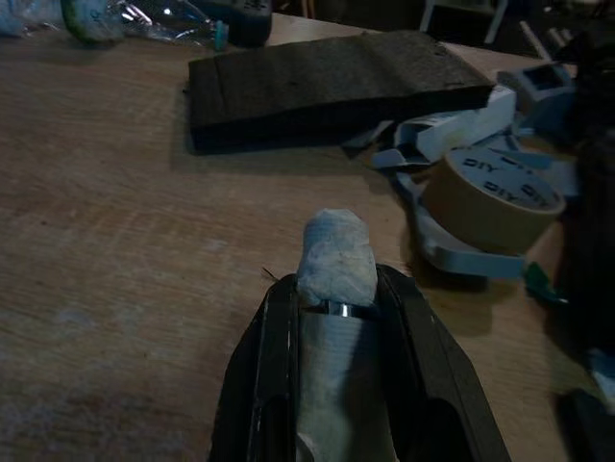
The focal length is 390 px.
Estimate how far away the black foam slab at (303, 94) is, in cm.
29.3
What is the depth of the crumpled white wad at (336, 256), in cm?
10.3
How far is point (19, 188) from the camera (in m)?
0.24
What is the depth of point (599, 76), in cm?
32.3
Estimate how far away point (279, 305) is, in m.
0.09
